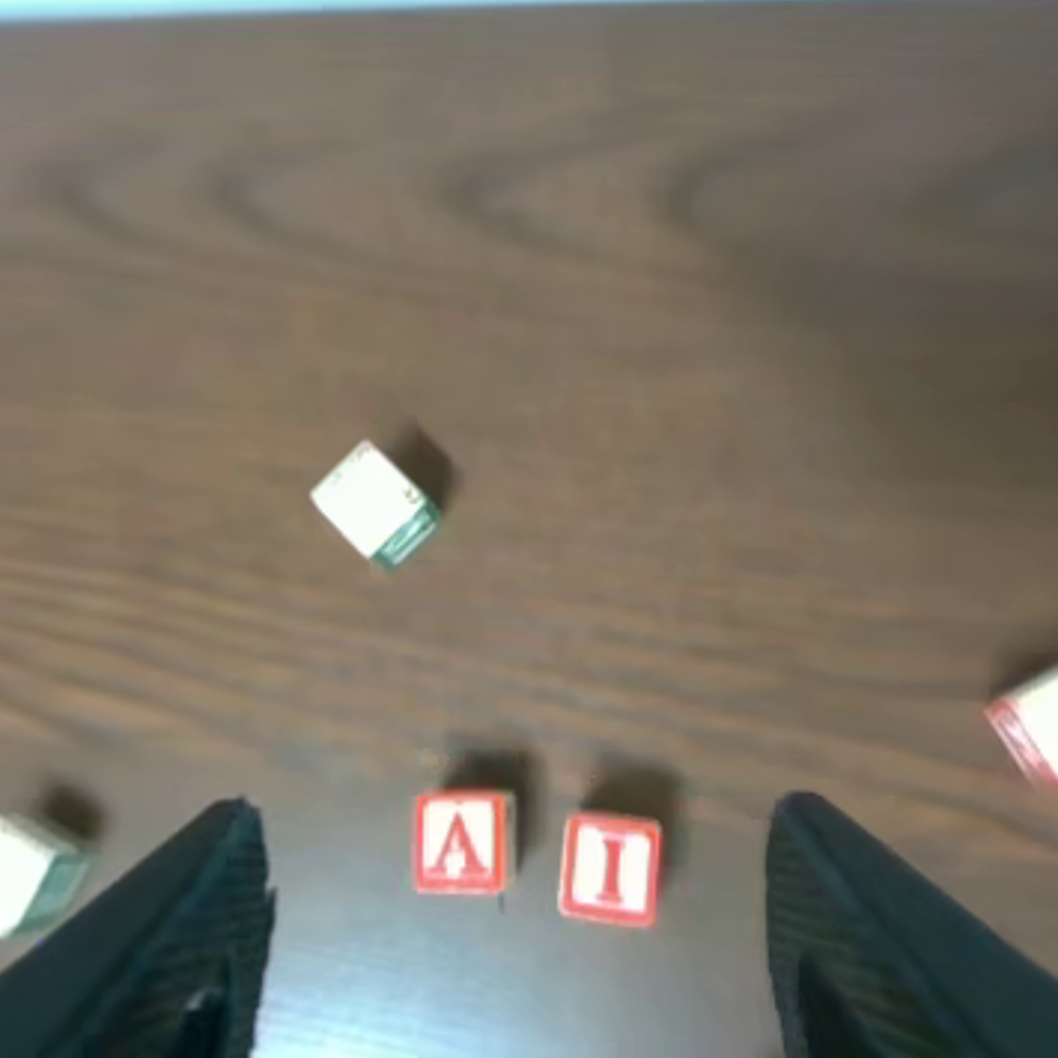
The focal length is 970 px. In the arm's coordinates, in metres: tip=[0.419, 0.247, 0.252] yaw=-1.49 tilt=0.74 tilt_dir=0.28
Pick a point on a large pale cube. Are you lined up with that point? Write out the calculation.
Large pale cube: at (19, 865)
Spot straight below the gripper: (629, 831)
Gap right in the picture ≈ -0.215 m
Gap up in the picture ≈ -0.016 m
Picture right, in the arm's axes = (cos(yaw), sin(yaw)) = (cos(-1.49), sin(-1.49)) = (0.081, -0.997)
Picture up, in the arm's axes = (-sin(yaw), cos(yaw)) = (0.997, 0.081)
Move = gap right × picture right + gap up × picture up = -0.215 × (0.081, -0.997) + (-0.016) × (0.997, 0.081) = (-0.033, 0.213) m
Target = tip + move = (0.419, 0.247) + (-0.033, 0.213) = (0.386, 0.460) m
Distance to move = √((-0.033)² + 0.213²) = 0.216 m
Lined up (within 0.02 m)? 0.216 ≥ 0.02, so no
